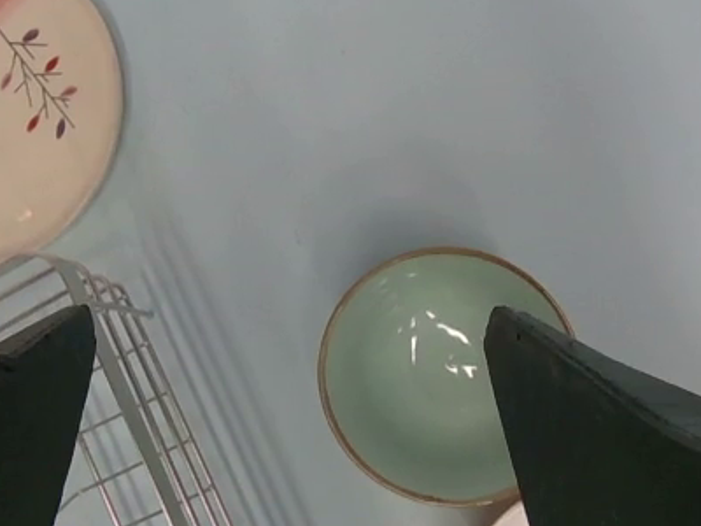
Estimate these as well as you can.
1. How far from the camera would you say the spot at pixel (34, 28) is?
approx. 16.8in
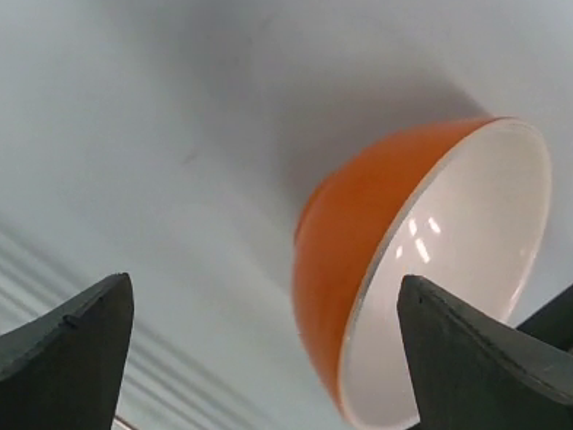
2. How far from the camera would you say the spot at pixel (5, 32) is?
approx. 9.0in
